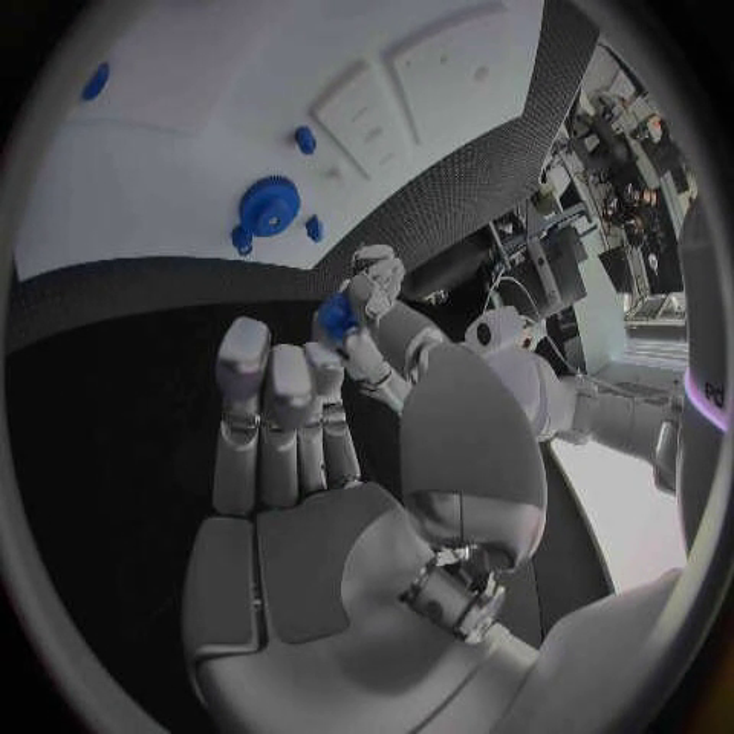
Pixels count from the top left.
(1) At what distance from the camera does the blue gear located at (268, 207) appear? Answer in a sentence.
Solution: In camera coordinates, the blue gear located at (268, 207) has a depth of 0.154 m.
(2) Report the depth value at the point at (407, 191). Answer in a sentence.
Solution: The distance from the camera to the point at (407, 191) comes out to 0.257 m.
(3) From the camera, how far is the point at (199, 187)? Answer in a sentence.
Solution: Seen from the camera, the point at (199, 187) lies at a depth of 0.108 m.
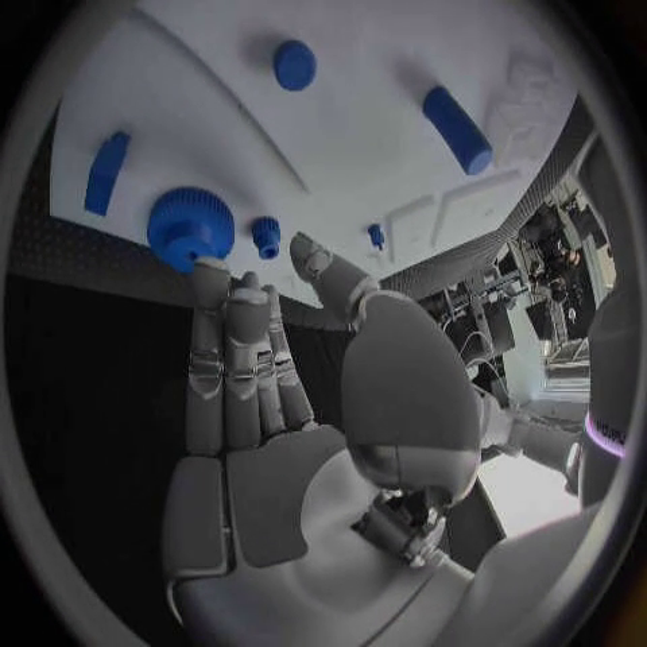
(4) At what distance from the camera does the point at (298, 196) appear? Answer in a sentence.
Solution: In camera coordinates, the point at (298, 196) has a depth of 0.114 m.
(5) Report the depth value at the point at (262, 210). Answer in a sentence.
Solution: The distance from the camera to the point at (262, 210) comes out to 0.116 m.
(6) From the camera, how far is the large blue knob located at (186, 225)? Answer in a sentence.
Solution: Seen from the camera, the large blue knob located at (186, 225) lies at a depth of 0.083 m.
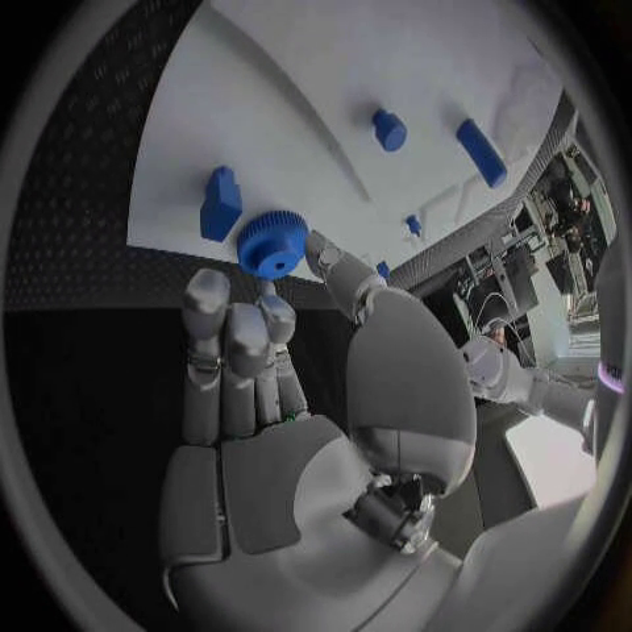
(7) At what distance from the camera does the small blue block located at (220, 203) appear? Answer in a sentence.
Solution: In camera coordinates, the small blue block located at (220, 203) has a depth of 0.062 m.
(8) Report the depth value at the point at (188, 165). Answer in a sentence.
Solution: The distance from the camera to the point at (188, 165) comes out to 0.061 m.
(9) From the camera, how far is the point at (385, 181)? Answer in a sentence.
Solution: Seen from the camera, the point at (385, 181) lies at a depth of 0.109 m.
